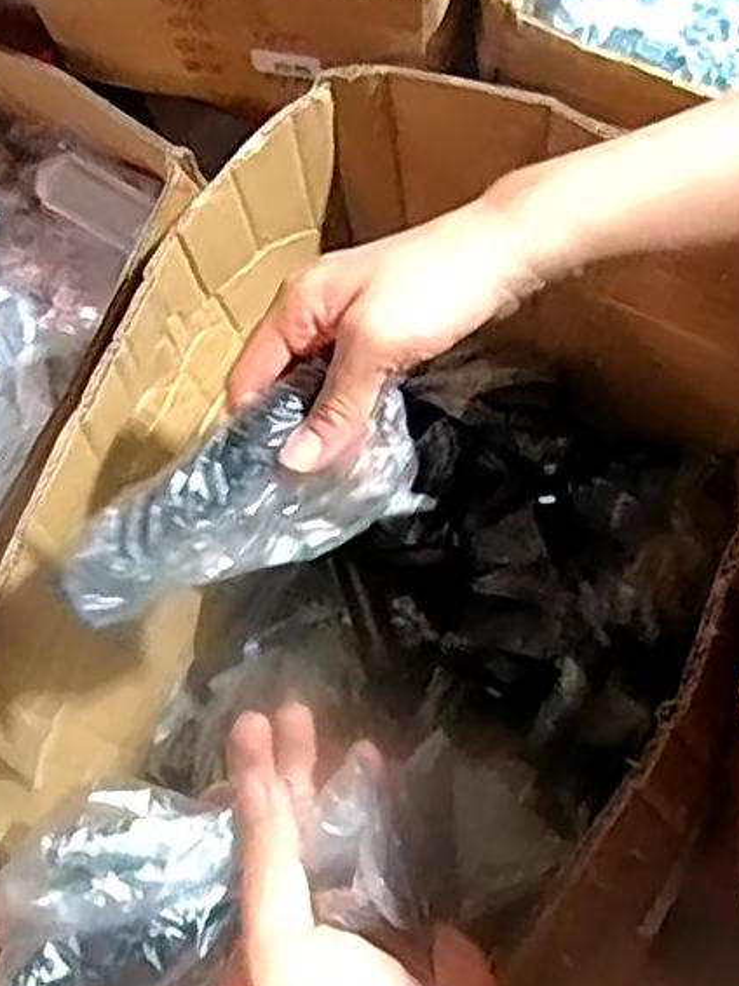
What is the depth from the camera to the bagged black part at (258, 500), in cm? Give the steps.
Opposite edges: (62, 582), (407, 412)
Physical size parallel to the image plane ≈ 15.9 cm
Apparent size = √((407 − 62)² + (582 − 412)²) = 385 px
Focal length ≈ 1020 px
Depth = focal length × physical size / apparent size = 1020 × 15.9 / 385 = 42.1 cm
